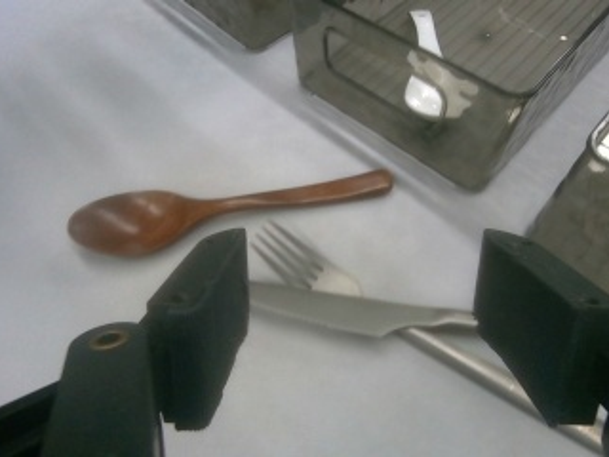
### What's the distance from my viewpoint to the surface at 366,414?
188 millimetres from the camera.

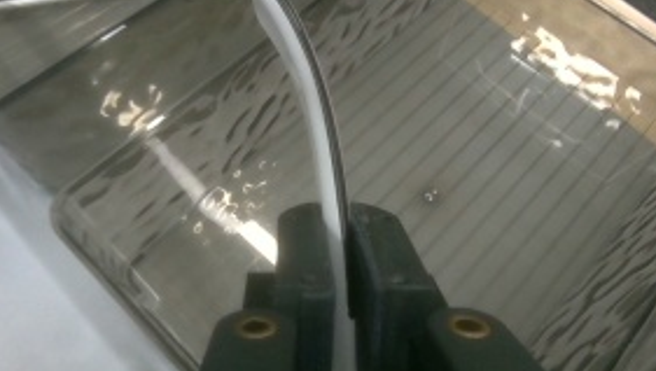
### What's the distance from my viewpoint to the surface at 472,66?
281 millimetres from the camera.

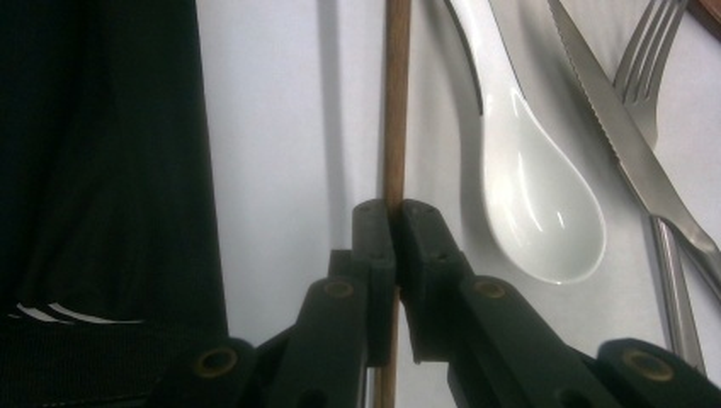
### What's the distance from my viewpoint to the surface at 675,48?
155 millimetres from the camera.

